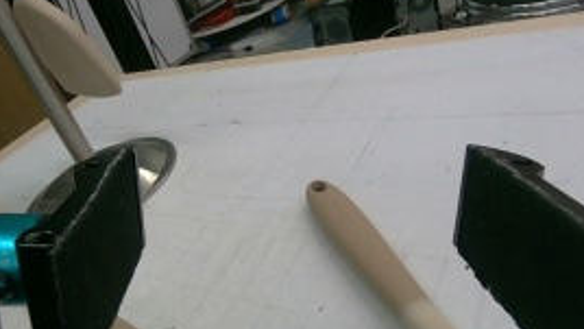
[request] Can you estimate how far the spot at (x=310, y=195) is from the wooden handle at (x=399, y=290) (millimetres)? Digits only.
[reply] 95
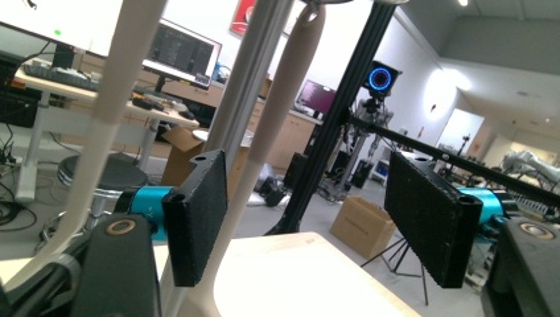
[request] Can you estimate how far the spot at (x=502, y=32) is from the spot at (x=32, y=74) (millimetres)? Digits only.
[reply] 6732
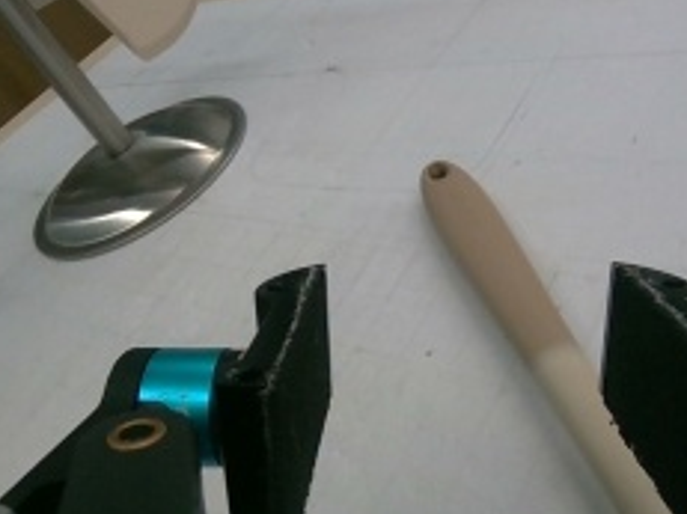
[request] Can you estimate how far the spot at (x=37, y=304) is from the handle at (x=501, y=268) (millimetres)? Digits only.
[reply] 259
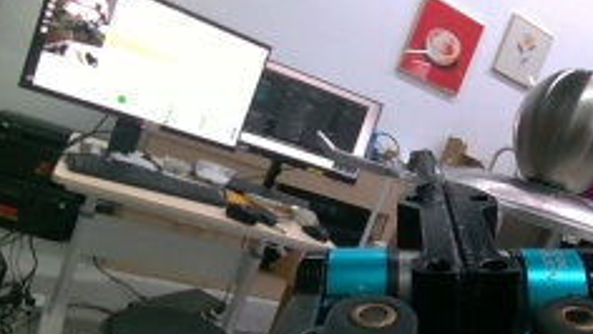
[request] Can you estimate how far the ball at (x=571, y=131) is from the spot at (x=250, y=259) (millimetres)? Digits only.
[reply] 1975
